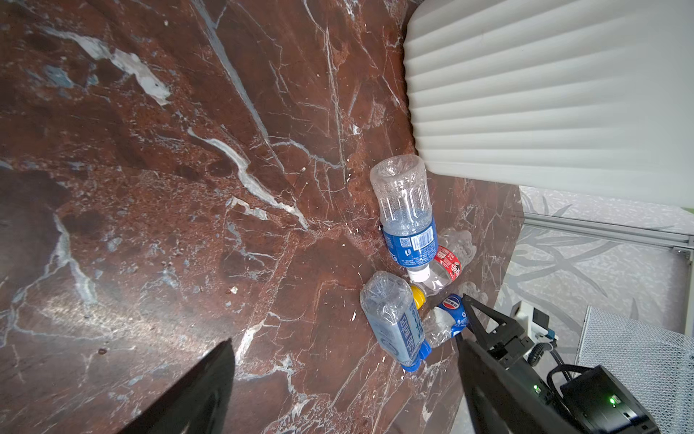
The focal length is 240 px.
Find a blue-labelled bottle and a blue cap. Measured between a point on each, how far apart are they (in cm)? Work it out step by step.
Blue-labelled bottle: at (398, 175), depth ≈ 25.7 cm
Blue cap: at (425, 350), depth ≈ 37.4 cm
Difference in the image plane ≈ 24.2 cm
Depth difference = 37.4 − 25.7 = 11.7 cm
Straight-line distance = √(difference in the image plane² + depth difference²) = √(24.2² + 11.7²) = 26.9 cm
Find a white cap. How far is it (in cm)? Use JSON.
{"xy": [418, 275], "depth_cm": 33.2}
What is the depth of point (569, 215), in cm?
77.1
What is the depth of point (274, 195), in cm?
22.3
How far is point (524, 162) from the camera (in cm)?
24.0
